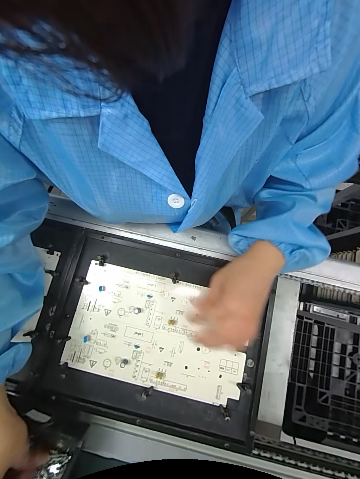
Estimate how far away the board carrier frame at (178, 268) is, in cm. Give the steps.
Endpoints: (40, 312), (264, 369)
Real size ≈ 38.1 cm
Apparent size = √((264 − 40)² + (369 − 312)²) = 231 px
Focal length ≈ 210 px
Depth = focal length × real size ÷ apparent size = 210 × 38.1 ÷ 231 = 34.6 cm
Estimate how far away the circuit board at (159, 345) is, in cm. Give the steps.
Endpoints: (74, 312), (246, 357)
Real size ≈ 29.4 cm
Apparent size = √((246 − 74)² + (357 − 312)²) = 178 px
Depth = focal length × real size ÷ apparent size = 210 × 29.4 ÷ 178 = 34.7 cm
